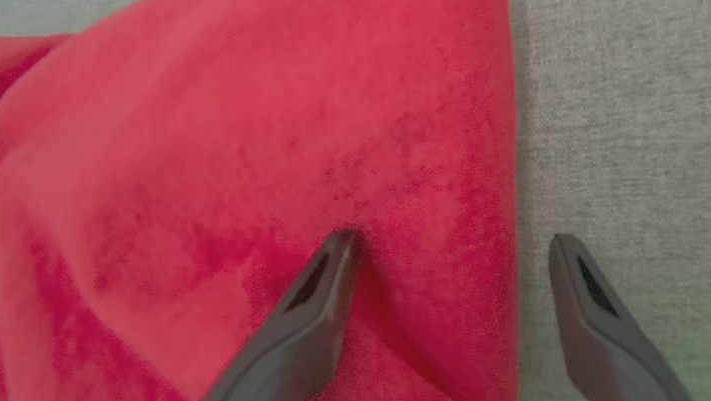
Find the distance between the spot at pixel column 623, row 58 and the spot at pixel column 265, row 370.
[a] 9.5 centimeters
[b] 19.9 centimeters
[a] 9.5 centimeters

Could you estimate how far the spot at pixel column 346, row 245 is from the camera?
[a] 21.5 centimeters
[b] 10.3 centimeters
[b] 10.3 centimeters

Let me know the depth of the spot at pixel column 265, row 370.
[a] 36.0 centimeters
[b] 16.8 centimeters
[c] 7.9 centimeters
[c] 7.9 centimeters

Checking: how far is the spot at pixel column 675, row 332 from my camera right now?
[a] 33.7 centimeters
[b] 17.4 centimeters
[c] 65.5 centimeters
[d] 9.0 centimeters
[d] 9.0 centimeters

How far do you reckon the spot at pixel column 675, row 332 is from the spot at pixel column 446, row 337?
[a] 4.7 centimeters
[b] 35.6 centimeters
[c] 9.2 centimeters
[d] 18.1 centimeters
[a] 4.7 centimeters

Work out how far the spot at pixel column 623, row 58 is from the camera's viewpoint.
[a] 2.4 centimeters
[b] 3.9 centimeters
[c] 6.2 centimeters
[d] 10.0 centimeters
[d] 10.0 centimeters

How far does the spot at pixel column 682, row 278 lie from the point of view of this shot?
[a] 5.2 centimeters
[b] 9.0 centimeters
[c] 15.5 centimeters
[b] 9.0 centimeters

What's the range from the camera to the spot at pixel column 699, row 358?
[a] 8.7 centimeters
[b] 4.8 centimeters
[c] 28.7 centimeters
[d] 15.8 centimeters
[a] 8.7 centimeters

